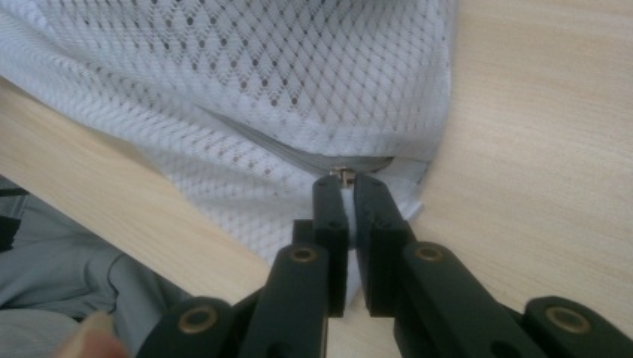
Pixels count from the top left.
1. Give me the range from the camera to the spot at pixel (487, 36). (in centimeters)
16.0 cm.
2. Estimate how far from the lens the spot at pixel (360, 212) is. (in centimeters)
8.5 cm.
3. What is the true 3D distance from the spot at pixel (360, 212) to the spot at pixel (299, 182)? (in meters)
0.050 m.
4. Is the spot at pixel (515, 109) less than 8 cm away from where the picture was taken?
No.
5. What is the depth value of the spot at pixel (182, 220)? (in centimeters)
19.7 cm.
